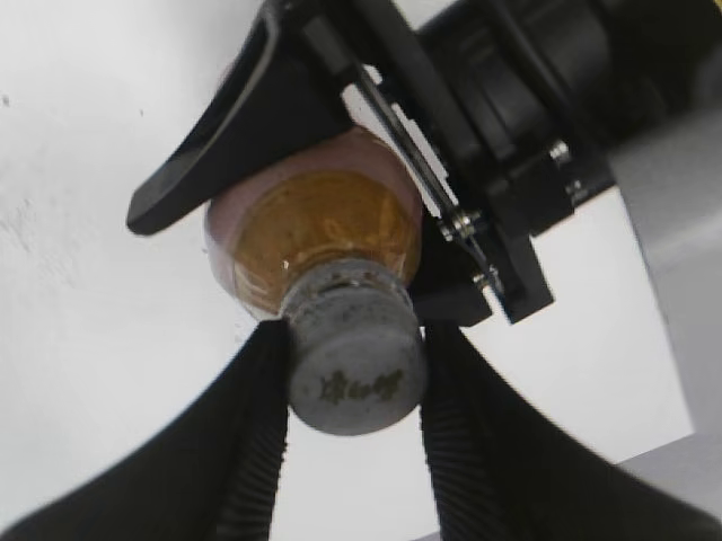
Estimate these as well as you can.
If you measured straight from the point at x=89, y=280 to the cap near x=351, y=358 with a ruler, what would you get?
~26.4 cm
How distant is the point at x=684, y=264 from the point at x=544, y=395?
My estimate is 39.1 cm.
Checking: how far is the cap near x=351, y=358 from my camera right now?
10.1 cm from the camera.
depth from camera for the point at x=684, y=264
Approximately 7.9 cm.
depth from camera for the point at x=306, y=222
Approximately 12.9 cm.
How far apart, point to point, are the point at x=306, y=222 and the point at x=423, y=168?
Looks like 4.2 cm.
How far is the point at x=38, y=44 from me, looking through this camera?
About 25.9 cm.
From the viewpoint of this shot, is the point at x=89, y=280 under 64 cm away? Yes or no?
Yes
